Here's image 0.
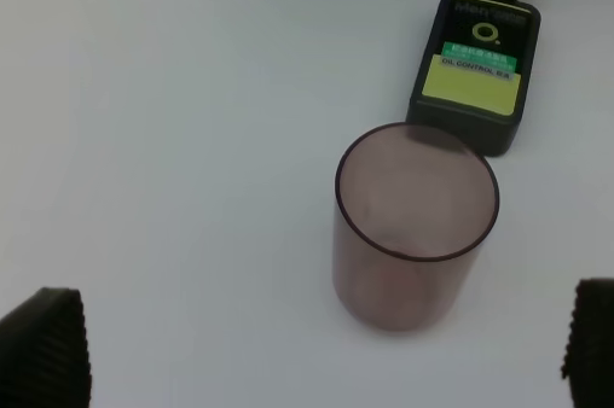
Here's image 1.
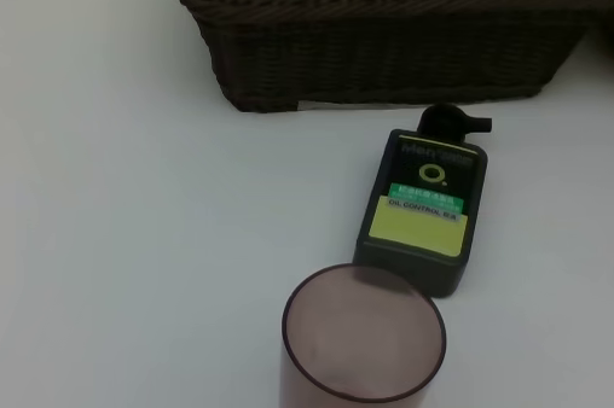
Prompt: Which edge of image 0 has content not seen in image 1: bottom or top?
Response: bottom

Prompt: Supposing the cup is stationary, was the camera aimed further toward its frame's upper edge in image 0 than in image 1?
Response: no

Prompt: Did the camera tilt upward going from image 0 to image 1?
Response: yes

